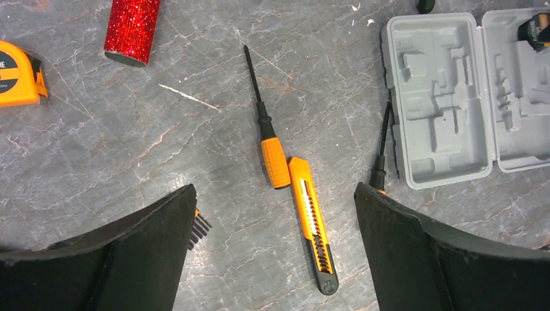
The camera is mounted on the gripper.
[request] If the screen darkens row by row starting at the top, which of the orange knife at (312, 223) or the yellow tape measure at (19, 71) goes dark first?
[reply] the yellow tape measure
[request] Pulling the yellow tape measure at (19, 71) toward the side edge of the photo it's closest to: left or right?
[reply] left
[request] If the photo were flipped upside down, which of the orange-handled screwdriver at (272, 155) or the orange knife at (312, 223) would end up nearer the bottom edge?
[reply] the orange-handled screwdriver
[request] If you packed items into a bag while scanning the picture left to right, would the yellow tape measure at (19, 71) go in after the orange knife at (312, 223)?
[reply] no
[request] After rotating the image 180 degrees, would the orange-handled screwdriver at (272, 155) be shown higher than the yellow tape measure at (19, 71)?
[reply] yes
